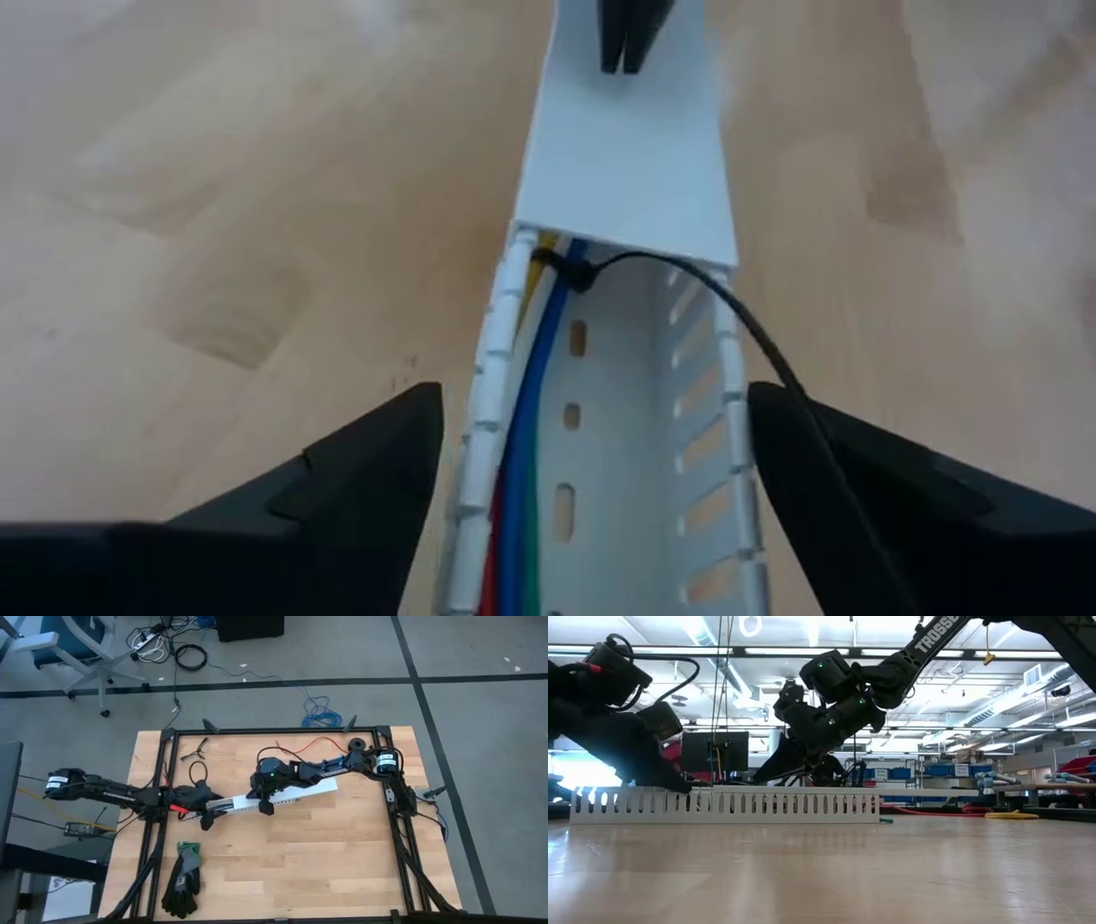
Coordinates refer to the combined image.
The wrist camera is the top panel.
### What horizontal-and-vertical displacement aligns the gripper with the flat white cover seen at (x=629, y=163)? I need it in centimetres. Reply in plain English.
0.8 centimetres to the right and 4.4 centimetres up in the tool frame.

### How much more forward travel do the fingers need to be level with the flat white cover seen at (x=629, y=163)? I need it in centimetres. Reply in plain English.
4.0 centimetres more.

